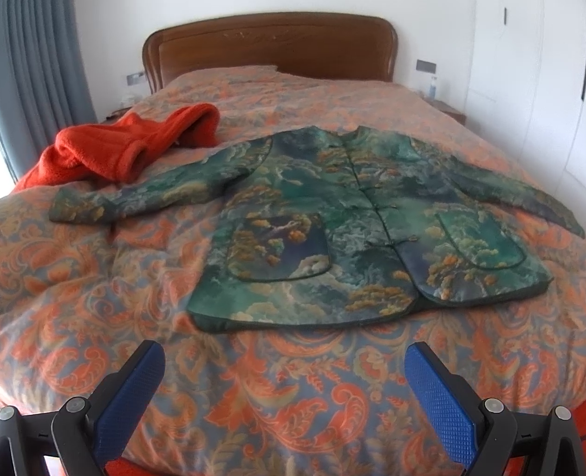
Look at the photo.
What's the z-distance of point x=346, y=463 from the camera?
Somewhere near 21.0 centimetres.
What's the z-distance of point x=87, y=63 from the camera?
Somewhere near 157.7 centimetres.
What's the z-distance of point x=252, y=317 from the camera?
Somewhere near 30.8 centimetres.
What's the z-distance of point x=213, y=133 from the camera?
Somewhere near 79.4 centimetres.
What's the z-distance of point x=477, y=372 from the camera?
Somewhere near 26.0 centimetres.
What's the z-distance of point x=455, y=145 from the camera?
Somewhere near 79.2 centimetres.
